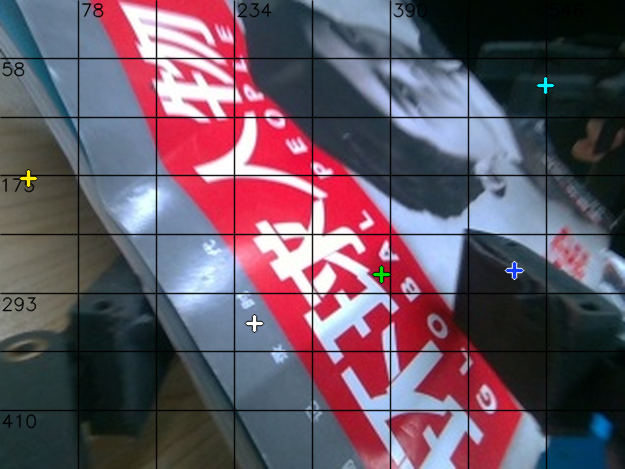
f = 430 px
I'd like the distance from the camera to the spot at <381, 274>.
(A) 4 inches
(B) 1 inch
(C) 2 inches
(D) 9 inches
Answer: A
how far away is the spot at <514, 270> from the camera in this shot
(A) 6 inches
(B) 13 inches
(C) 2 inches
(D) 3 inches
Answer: D
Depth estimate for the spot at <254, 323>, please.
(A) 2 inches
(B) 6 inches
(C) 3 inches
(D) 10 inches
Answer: C
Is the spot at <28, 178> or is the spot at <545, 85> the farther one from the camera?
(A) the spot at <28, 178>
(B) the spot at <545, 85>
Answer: B
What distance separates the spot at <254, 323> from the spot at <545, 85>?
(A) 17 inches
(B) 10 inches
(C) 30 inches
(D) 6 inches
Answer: B
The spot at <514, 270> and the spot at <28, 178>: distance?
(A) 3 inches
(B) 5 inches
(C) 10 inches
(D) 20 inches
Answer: B
